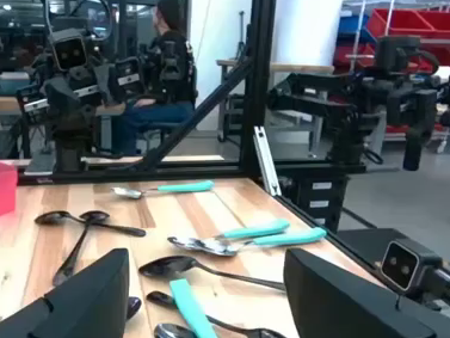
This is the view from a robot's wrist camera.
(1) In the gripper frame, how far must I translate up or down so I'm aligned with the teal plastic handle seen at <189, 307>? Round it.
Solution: Looks like 16 centimeters down.
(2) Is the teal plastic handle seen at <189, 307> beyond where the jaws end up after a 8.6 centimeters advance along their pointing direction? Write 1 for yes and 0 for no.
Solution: 1
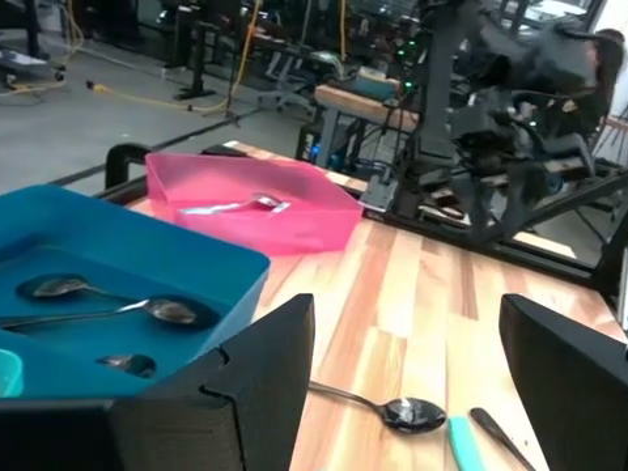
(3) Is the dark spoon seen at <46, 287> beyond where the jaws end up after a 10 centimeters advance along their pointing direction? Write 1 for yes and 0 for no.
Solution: 1
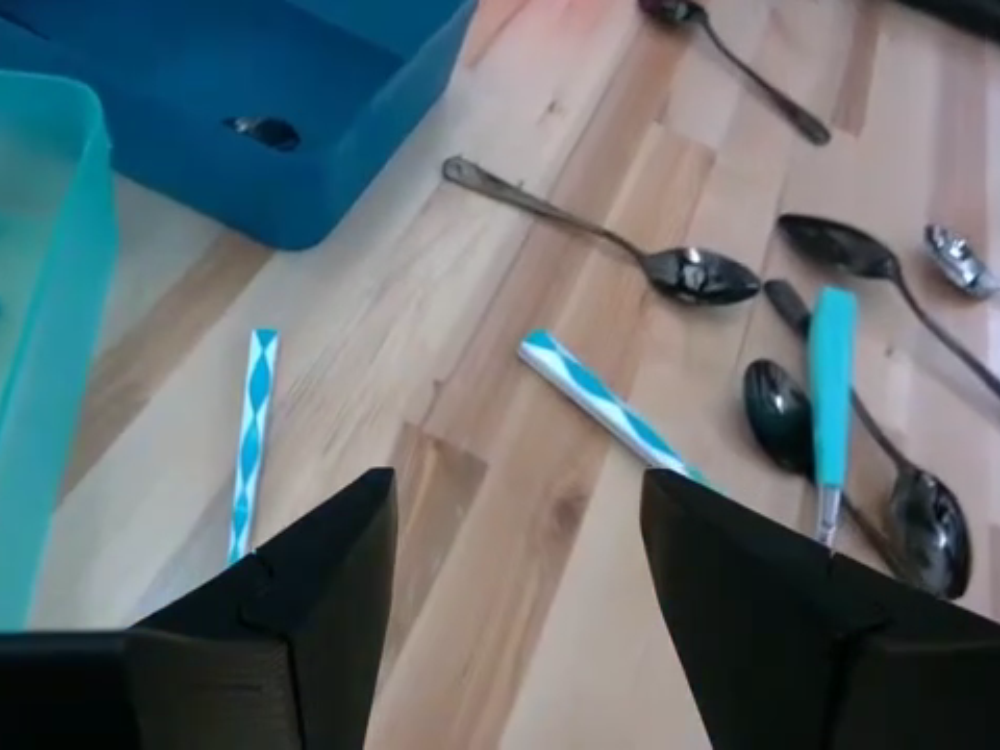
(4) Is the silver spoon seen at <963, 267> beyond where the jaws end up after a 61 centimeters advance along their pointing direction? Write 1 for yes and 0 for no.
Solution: 0
